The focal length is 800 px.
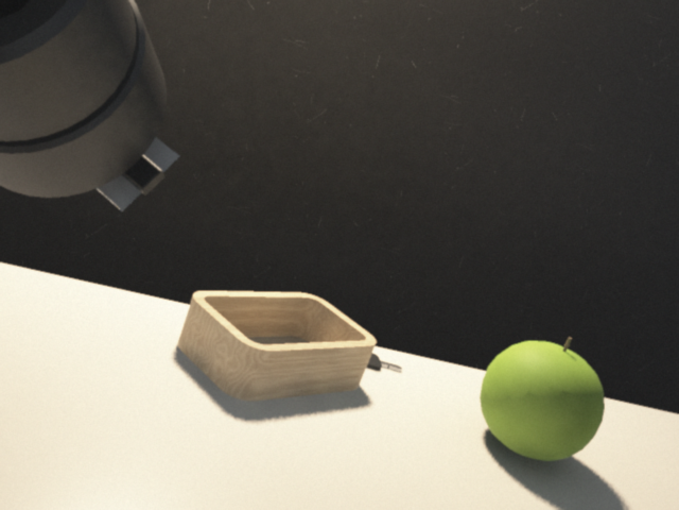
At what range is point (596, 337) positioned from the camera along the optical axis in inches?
45.11

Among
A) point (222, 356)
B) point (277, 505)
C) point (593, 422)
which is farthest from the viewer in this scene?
point (593, 422)

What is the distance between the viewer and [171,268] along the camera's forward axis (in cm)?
95.0

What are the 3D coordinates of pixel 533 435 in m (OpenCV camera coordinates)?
(0.125, 0.116, 0.518)

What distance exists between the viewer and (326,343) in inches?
20.50

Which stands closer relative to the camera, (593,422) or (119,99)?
(119,99)

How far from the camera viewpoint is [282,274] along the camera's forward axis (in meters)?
0.99

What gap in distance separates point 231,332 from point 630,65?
73.1 centimetres

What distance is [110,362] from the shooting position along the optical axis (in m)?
0.47

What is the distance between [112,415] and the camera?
0.42 meters

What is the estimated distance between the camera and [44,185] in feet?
0.92

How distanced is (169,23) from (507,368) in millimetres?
537

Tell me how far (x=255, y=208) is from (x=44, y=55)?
726 millimetres

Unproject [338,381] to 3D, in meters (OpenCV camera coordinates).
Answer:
(0.000, 0.085, 0.539)

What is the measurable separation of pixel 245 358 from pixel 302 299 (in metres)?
0.12

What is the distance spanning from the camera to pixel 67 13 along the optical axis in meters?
0.22

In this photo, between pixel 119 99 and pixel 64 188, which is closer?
pixel 119 99
